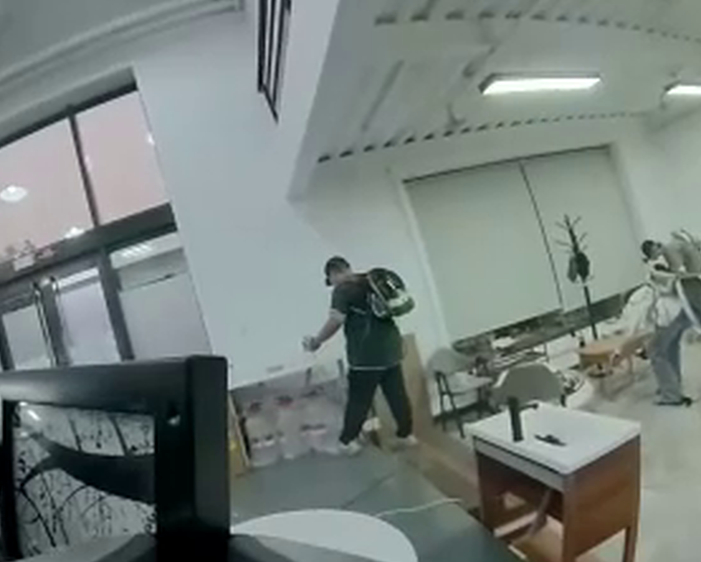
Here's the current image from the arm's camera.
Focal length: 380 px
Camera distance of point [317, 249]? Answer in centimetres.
About 397.9 centimetres.
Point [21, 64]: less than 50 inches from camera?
No.
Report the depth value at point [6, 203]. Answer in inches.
About 135.0 inches.
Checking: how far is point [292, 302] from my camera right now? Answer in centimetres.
About 383.1 centimetres.
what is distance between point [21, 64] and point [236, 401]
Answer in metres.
About 4.386 metres.
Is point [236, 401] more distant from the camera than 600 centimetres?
No.
